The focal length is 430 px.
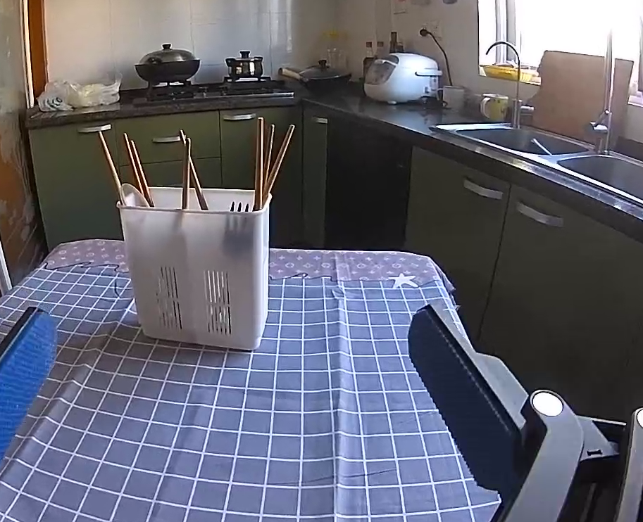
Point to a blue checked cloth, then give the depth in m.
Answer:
(230, 433), 0.344 m

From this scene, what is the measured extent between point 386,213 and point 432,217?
26.1cm

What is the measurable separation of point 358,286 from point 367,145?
981mm

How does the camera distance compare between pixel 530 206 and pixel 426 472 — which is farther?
pixel 530 206

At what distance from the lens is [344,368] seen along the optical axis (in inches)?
16.75

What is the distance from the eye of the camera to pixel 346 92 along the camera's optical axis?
2.00m

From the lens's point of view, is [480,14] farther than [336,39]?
No

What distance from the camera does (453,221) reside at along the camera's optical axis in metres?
1.11

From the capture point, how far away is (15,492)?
0.790 ft

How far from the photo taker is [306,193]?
6.879 feet

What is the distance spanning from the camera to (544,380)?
85.1 cm

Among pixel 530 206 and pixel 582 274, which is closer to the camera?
pixel 582 274

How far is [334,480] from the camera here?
308 millimetres

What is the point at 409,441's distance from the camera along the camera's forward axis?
34.6cm

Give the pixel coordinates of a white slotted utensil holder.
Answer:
(196, 268)

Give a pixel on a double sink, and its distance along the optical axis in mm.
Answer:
(575, 159), 942 mm

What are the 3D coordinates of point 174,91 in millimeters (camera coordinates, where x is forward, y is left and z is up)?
(1910, 703, 826)

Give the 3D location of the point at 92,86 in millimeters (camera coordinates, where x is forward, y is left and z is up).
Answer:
(1743, 1079, 829)

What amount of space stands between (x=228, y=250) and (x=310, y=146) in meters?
1.62

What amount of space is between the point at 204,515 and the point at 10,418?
0.800 feet
